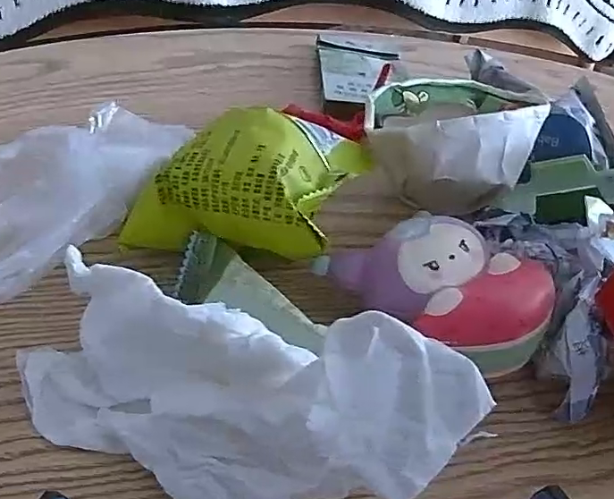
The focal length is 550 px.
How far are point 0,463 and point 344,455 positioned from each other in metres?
0.11

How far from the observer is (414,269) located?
175 mm

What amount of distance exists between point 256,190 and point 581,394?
0.13 m

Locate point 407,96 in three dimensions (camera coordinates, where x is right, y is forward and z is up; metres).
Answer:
(0.047, 0.250, 0.073)

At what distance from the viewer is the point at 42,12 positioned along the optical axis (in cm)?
75.0

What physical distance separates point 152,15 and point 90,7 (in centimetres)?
10.1

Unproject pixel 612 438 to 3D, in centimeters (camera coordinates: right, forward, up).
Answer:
(11.7, 17.7, -6.7)

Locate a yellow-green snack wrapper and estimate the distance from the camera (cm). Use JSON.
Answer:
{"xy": [237, 185], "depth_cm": 18.4}

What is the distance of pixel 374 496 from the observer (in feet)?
0.50

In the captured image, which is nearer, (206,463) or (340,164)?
(206,463)

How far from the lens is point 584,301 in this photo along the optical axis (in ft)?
0.58

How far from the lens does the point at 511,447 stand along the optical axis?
0.560ft

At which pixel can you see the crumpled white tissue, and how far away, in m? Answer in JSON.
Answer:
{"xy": [241, 404], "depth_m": 0.135}

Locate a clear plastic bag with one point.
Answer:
(0, 216)

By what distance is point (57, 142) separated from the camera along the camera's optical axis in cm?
21.9

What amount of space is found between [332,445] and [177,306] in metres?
0.06

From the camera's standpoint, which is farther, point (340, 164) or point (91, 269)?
point (340, 164)

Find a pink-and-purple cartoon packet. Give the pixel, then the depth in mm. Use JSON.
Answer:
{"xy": [460, 288], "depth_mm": 170}

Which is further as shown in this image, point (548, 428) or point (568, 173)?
point (568, 173)

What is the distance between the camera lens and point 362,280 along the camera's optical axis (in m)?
0.18

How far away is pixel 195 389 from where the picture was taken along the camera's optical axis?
14.2cm
